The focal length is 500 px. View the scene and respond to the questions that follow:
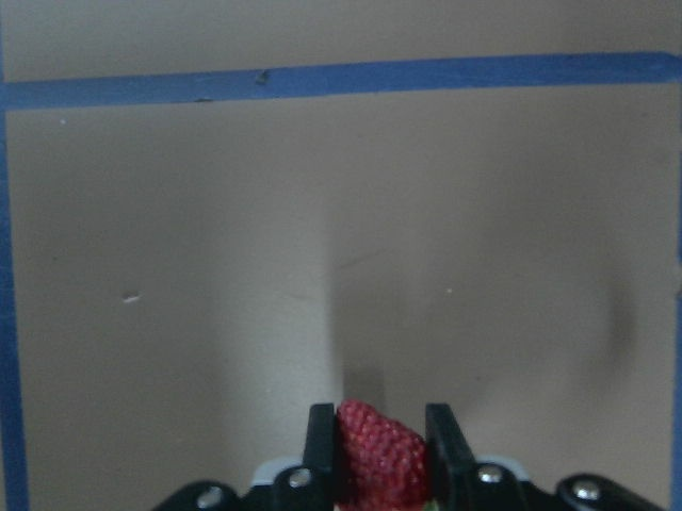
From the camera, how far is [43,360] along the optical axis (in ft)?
0.595

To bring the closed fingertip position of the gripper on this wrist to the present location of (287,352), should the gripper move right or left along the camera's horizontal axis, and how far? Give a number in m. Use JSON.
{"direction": "left", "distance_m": 0.031}

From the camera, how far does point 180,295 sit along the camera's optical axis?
17.4 cm

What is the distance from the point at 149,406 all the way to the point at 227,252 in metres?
0.063

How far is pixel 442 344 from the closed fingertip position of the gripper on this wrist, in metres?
0.036

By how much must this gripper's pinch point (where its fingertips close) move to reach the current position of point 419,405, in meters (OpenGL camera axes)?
(0.014, 0.008, -0.008)

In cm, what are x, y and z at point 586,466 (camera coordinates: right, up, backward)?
(8.1, -7.0, -16.4)

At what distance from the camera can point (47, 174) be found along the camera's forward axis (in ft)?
0.577

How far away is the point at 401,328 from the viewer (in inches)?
6.57

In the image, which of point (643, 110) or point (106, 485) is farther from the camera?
point (106, 485)

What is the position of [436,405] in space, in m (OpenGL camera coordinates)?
(0.030, -0.047, -0.157)

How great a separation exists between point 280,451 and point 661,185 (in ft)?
0.505

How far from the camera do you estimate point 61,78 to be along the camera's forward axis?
0.173 metres

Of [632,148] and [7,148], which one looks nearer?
[632,148]

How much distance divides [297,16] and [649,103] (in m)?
0.116

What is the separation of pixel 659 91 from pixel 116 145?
17.9cm

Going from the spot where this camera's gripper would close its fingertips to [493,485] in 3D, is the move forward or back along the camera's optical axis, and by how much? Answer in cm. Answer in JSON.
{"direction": "back", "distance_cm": 5.2}

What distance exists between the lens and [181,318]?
0.175 meters

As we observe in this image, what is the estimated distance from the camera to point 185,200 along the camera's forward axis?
17.1 cm

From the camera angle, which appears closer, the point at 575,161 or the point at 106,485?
the point at 575,161

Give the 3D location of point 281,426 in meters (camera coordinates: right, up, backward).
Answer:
(-0.021, -0.059, -0.174)

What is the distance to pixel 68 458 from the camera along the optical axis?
0.183 metres

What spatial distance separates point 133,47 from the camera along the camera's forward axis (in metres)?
0.169

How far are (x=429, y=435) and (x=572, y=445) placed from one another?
54 millimetres
